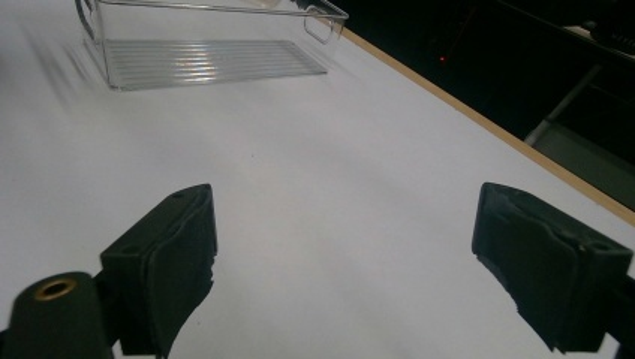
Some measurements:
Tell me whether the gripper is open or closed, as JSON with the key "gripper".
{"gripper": "open"}
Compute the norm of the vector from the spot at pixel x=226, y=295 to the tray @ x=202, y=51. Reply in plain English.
They're about 28.6 cm apart.
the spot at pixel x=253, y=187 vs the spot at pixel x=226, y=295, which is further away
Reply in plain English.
The spot at pixel x=253, y=187 lies farther out.
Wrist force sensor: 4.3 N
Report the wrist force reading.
4.3 N
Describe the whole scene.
Two dark gripper fingers reach in from the lower left and lower right over a mostly empty white surface. A clear plastic container with handles stands near the top left. Beyond the table's light brown edge, the background on the right is dark, with a small red light.
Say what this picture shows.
A clear plastic bin sits on a white tabletop, with two dark gripper fingers in the foreground.
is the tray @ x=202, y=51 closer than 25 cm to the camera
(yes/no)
No
